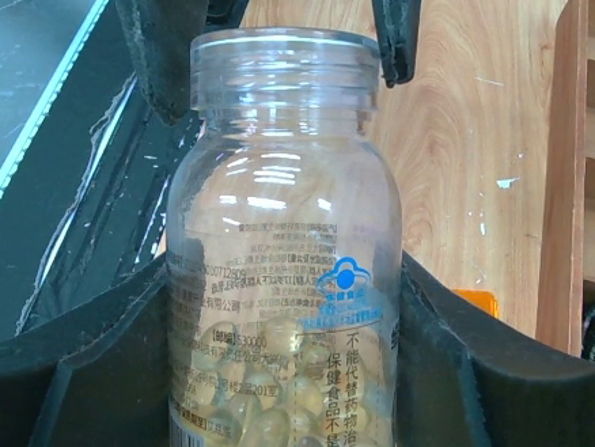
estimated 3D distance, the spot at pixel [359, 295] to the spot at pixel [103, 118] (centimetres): 35
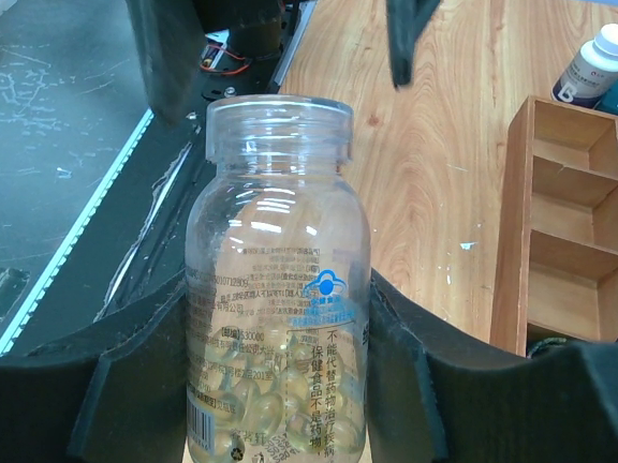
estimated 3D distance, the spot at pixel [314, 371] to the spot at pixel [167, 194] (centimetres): 34
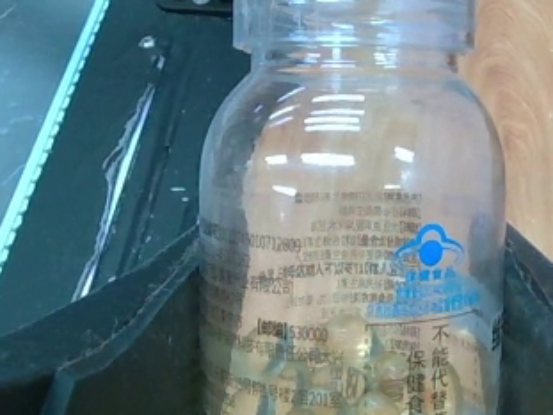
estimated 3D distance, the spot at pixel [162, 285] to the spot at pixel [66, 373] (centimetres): 3
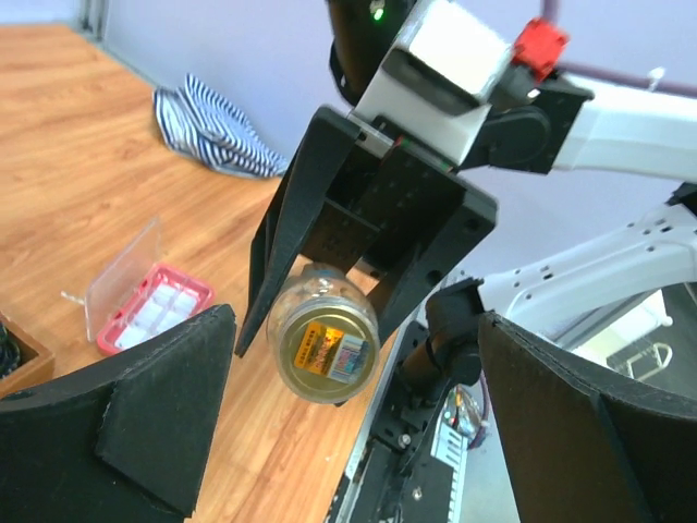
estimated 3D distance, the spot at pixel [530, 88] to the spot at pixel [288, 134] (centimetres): 63
